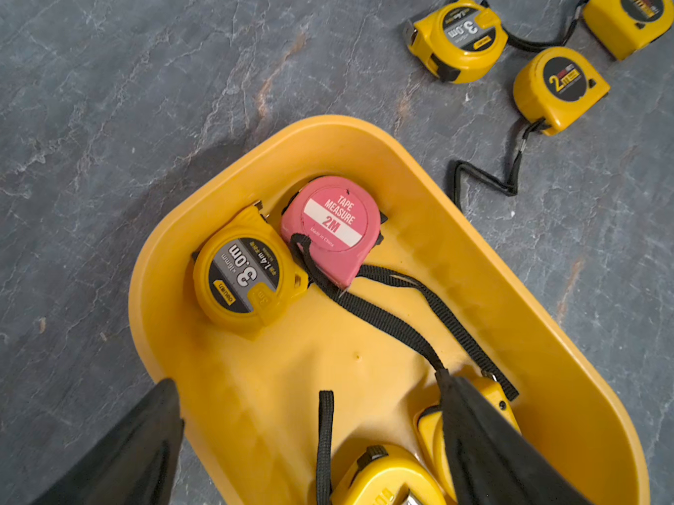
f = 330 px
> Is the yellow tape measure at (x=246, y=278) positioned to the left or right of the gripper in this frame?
Left
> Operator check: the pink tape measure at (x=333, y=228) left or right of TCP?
Right
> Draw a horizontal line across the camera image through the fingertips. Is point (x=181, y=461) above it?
No
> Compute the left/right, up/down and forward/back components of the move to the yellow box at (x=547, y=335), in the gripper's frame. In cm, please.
11.9 cm right / 3.8 cm down / 5.8 cm forward
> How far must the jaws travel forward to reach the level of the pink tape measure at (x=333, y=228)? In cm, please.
11.8 cm
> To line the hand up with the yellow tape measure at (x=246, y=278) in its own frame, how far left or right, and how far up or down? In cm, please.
3.4 cm left / 2.8 cm down
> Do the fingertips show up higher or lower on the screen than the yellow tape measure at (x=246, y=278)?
Lower
